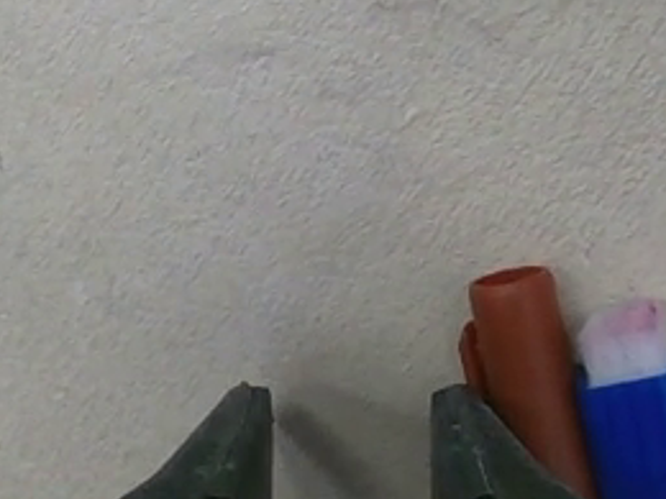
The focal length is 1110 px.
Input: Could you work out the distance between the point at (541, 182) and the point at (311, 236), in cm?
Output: 3.2 centimeters
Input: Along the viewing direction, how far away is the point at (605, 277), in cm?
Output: I'd say 14.3 centimeters.
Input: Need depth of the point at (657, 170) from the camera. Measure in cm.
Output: Roughly 13.9 centimeters.
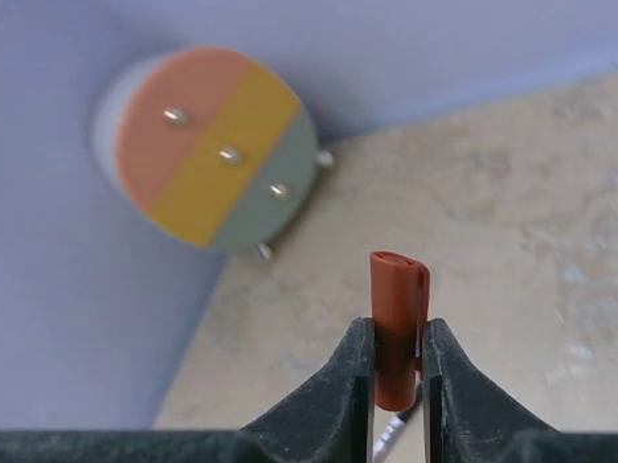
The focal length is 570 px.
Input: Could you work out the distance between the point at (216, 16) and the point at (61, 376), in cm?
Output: 49.0 centimeters
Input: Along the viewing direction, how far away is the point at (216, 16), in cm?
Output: I'd say 76.9 centimeters.
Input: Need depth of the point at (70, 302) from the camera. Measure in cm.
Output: Roughly 77.3 centimeters.
